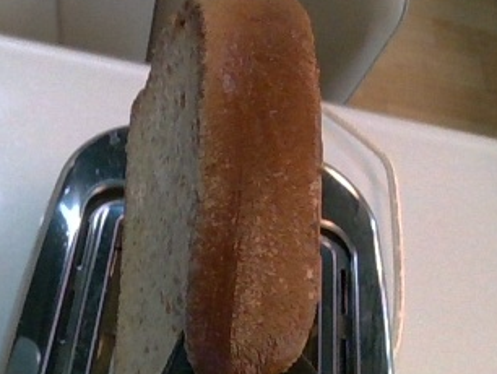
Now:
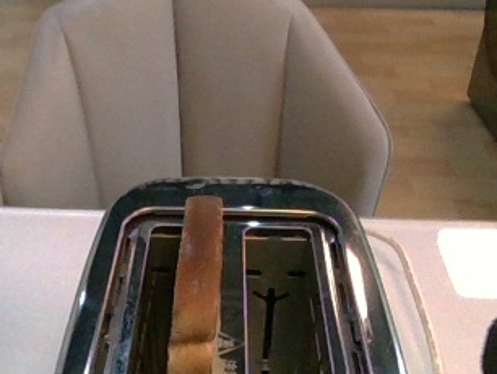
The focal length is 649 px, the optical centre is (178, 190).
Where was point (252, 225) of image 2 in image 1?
hidden
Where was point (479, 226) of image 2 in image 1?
[479, 144]
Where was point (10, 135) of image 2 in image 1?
out of view
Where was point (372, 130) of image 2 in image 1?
out of view
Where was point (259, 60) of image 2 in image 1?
out of view
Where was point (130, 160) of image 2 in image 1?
out of view
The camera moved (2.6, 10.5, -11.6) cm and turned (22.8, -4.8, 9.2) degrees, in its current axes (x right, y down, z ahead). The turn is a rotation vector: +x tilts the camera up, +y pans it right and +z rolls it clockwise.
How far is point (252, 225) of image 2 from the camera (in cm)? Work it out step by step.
Same point in image 1: hidden, so can't triangulate
Depth by eye ≈ 36.5 cm
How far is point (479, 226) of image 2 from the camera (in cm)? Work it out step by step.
Same point in image 1: (479, 144)
Lens distortion: small
Without the rotation = (479, 144) rotated by (-22.8, 4.8, -9.2) degrees = (571, 355)
Disparity in y = 355 - 226 = 129 px
Pixels from centre = 355 - 190 = 165 px
Depth = (focal length * move down - pixels from centre * move ahead) / disparity = (649 * 10.5 - 165 * (-11.6)) / 129 = (6814.5 - (-1914)) / 129 = 8728.5 / 129 = 67.7 cm
